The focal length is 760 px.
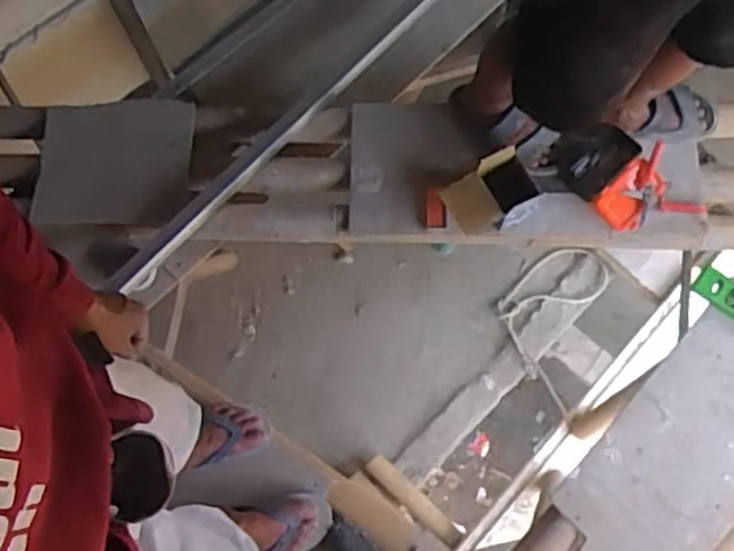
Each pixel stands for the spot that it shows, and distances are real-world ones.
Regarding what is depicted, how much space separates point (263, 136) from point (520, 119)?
0.602m

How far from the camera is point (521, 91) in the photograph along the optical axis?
1163 millimetres

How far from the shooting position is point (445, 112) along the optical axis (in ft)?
5.581

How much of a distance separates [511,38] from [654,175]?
25.57 inches

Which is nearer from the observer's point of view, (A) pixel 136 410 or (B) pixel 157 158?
(A) pixel 136 410

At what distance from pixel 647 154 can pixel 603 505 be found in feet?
2.411

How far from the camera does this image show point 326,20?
79.40 inches

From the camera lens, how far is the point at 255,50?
2011 millimetres

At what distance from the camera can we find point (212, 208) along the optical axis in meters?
1.695

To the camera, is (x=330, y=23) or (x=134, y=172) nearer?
(x=134, y=172)

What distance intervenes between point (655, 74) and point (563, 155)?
383 millimetres

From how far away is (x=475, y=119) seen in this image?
1.646 metres

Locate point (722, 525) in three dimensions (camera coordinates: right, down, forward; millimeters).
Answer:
(722, 507, 1544)

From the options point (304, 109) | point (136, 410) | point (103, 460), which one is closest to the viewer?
point (103, 460)

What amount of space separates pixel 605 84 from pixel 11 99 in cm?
145.7

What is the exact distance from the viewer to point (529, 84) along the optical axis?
3.711 feet

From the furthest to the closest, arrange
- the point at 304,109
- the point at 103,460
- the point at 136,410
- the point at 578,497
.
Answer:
the point at 304,109
the point at 578,497
the point at 136,410
the point at 103,460

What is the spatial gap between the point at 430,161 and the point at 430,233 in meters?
0.175

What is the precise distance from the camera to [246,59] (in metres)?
1.985

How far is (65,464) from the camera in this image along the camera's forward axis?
47.5cm

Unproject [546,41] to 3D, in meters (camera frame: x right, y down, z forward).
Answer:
(0.244, -0.319, 1.029)

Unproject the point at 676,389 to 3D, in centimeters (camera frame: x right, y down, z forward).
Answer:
(67.3, 24.9, 165.1)

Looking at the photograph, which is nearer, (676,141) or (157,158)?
(676,141)
